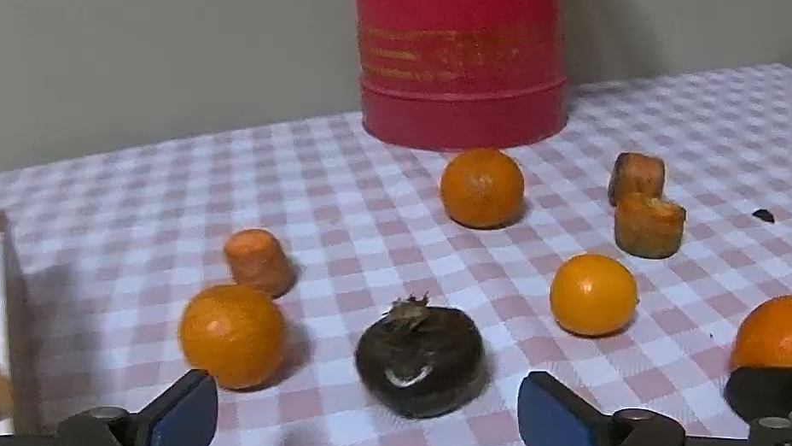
### Which border of the image, left or right, is nearer to the small orange fruit at (229, 325)?
Left

### Suppose the small orange fruit at (229, 325) gets bumped rightward in the photo. Does that move it toward the centre?
Yes

